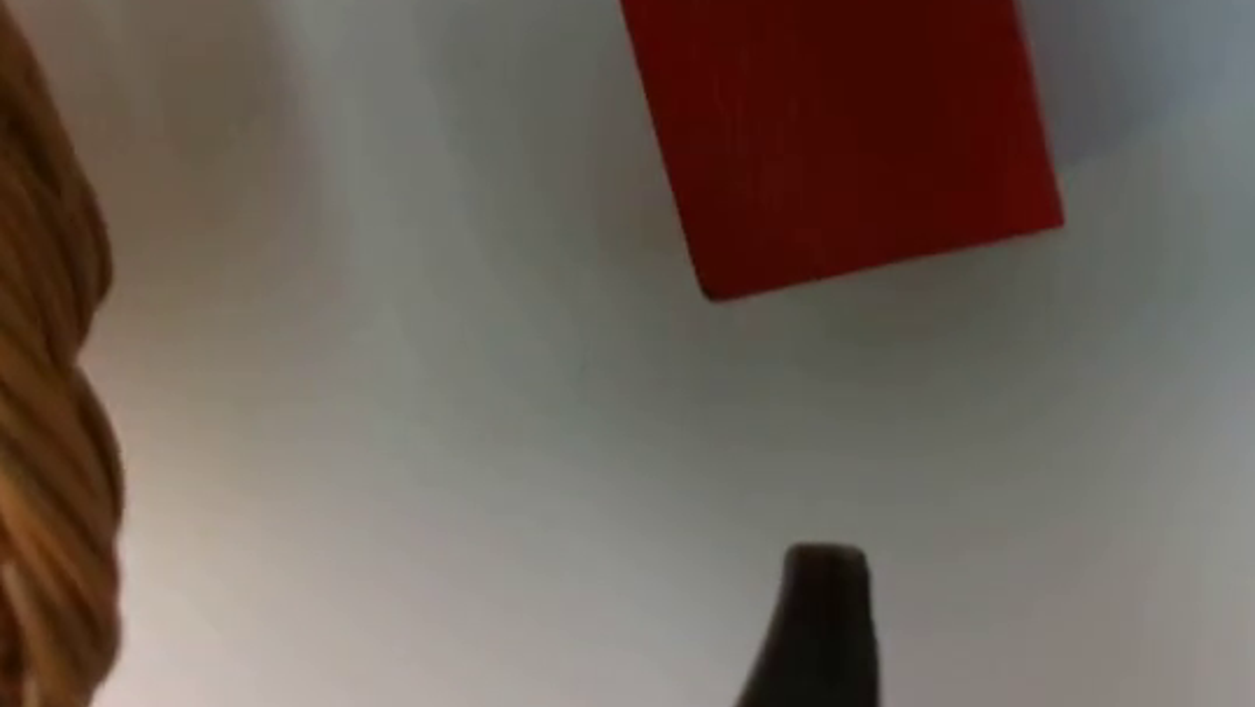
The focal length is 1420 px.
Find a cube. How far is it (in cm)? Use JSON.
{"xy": [836, 61], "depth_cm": 18.0}
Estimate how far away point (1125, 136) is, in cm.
22.4
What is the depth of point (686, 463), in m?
0.249
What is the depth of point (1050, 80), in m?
0.225
